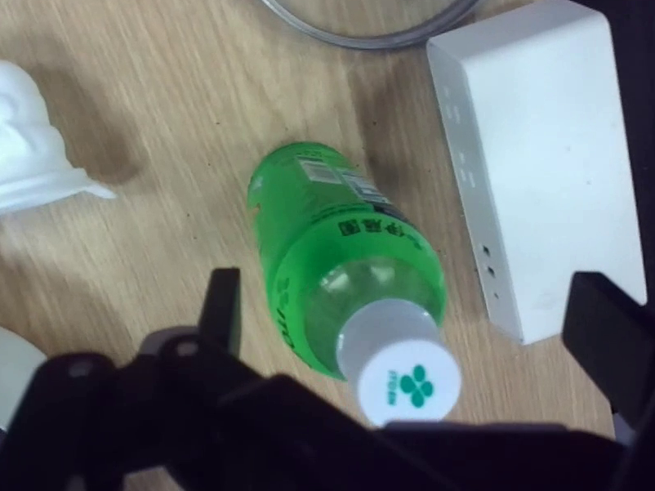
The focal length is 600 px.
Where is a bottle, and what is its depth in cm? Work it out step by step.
Location: (351, 264)
Edges: (269, 302), (440, 265)
Size in the image = sqrt((440 - 269)^2 + (302 - 265)^2) = 175 px
True size: about 6.3 cm
Depth = focal length * true size / size in the image = 600 * 6.3 / 175 = 21.6 cm
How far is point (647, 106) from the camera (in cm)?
117.2
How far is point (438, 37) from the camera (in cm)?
33.6
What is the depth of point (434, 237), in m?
0.393
